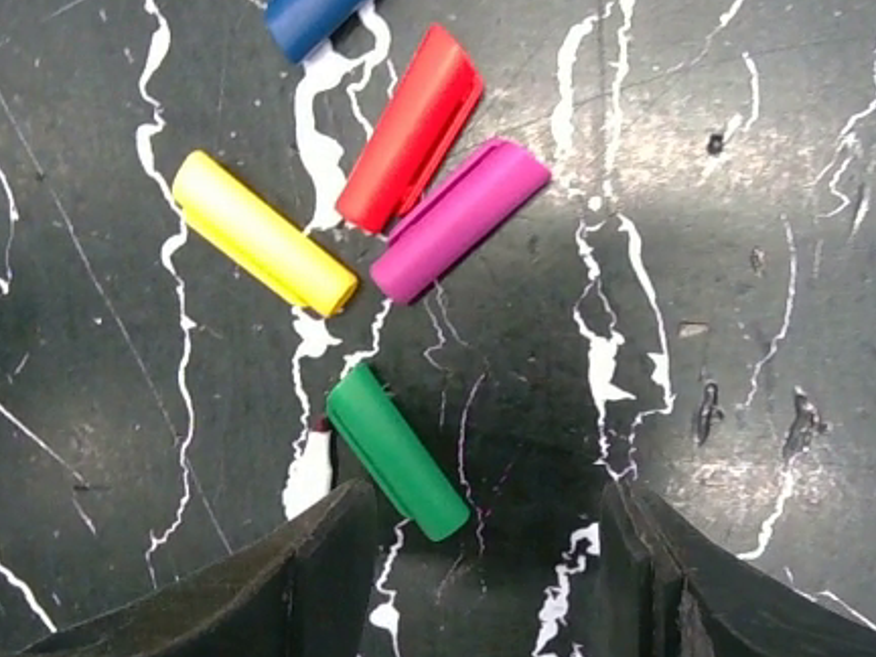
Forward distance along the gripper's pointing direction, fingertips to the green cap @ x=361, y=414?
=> 2.5 centimetres
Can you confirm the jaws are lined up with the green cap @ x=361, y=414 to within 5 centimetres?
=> yep
